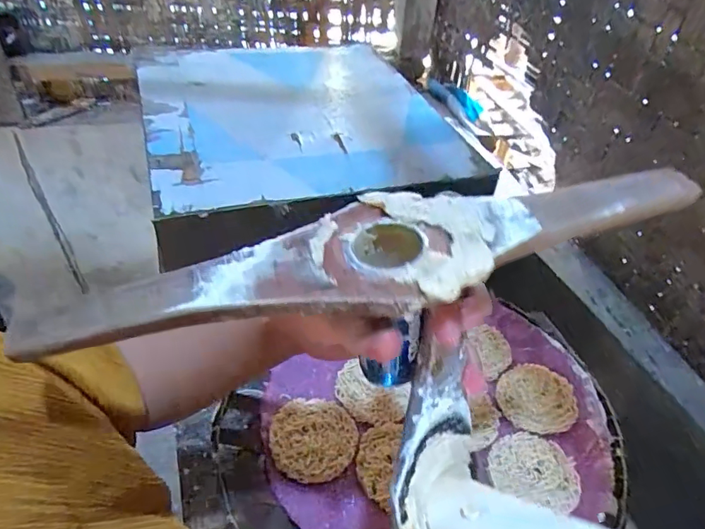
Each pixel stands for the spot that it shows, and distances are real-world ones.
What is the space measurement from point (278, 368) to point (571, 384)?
311 mm

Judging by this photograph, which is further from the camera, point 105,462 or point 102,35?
point 102,35

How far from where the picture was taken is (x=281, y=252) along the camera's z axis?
0.234 metres

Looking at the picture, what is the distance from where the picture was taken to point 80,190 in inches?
50.43

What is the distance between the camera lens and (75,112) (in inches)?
48.72

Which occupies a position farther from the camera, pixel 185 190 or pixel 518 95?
pixel 518 95

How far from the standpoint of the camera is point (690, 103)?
2.105 ft

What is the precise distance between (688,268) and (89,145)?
1281 mm

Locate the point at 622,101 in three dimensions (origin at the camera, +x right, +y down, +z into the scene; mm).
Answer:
(424, -255, 762)

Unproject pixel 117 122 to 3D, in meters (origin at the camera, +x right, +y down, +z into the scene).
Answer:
(-0.581, -0.350, 1.236)

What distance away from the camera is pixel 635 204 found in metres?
0.249

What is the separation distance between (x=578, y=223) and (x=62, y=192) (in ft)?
4.424

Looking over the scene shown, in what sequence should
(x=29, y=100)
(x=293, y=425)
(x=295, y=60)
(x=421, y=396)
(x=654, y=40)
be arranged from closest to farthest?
(x=421, y=396)
(x=293, y=425)
(x=654, y=40)
(x=295, y=60)
(x=29, y=100)

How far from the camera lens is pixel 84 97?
126.6 cm

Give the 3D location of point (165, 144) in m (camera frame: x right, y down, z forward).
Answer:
(-0.296, -0.189, 0.791)

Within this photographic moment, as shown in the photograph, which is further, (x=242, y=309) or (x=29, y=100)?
(x=29, y=100)

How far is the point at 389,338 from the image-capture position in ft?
0.722

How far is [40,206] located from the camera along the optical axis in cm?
127.3

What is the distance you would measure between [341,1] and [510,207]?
4.076ft

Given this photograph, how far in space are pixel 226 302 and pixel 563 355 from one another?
45.3 cm

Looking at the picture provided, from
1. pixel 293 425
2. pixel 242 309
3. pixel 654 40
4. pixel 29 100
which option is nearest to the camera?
pixel 242 309

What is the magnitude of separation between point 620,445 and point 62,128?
50.70 inches

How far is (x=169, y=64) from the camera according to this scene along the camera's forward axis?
0.999m
